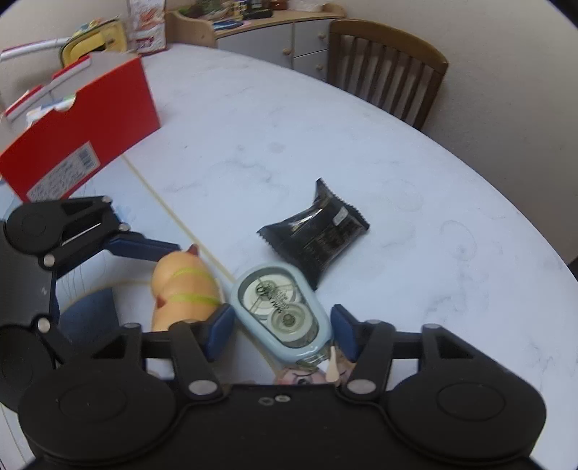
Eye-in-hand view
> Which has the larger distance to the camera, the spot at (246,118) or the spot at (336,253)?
The spot at (246,118).
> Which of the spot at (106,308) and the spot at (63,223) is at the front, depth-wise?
The spot at (63,223).
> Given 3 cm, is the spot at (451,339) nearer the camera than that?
No.
